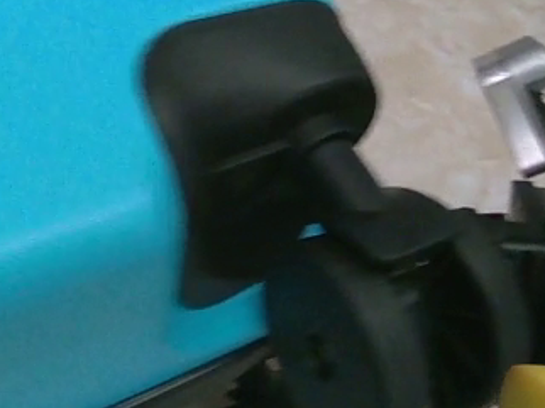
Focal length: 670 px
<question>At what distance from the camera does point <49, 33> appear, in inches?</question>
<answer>6.1 in, roughly.</answer>
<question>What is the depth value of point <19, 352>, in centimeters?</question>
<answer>14.7 cm from the camera.</answer>
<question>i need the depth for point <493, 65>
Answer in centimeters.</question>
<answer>22.5 cm.</answer>
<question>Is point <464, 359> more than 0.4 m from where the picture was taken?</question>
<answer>No.</answer>
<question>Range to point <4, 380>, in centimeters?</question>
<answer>Maybe 15.4 cm.</answer>
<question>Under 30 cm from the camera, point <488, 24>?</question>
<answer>No.</answer>
